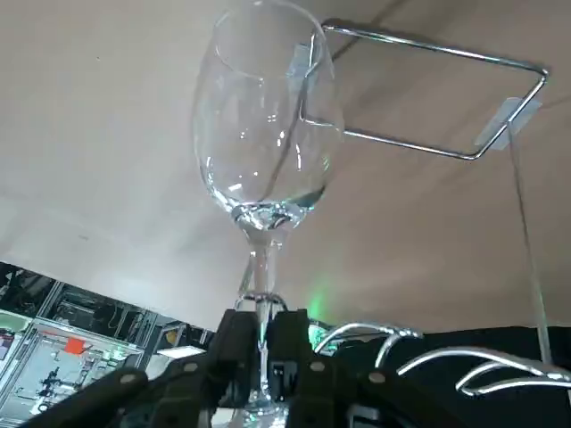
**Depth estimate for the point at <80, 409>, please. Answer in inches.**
3.2 in

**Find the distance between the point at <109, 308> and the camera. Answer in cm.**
508.2 cm

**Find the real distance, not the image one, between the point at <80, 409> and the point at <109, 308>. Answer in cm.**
578.3 cm

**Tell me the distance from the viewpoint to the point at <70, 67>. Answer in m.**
0.394 m

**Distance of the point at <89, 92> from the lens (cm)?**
42.3 cm

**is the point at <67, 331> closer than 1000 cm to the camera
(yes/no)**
yes

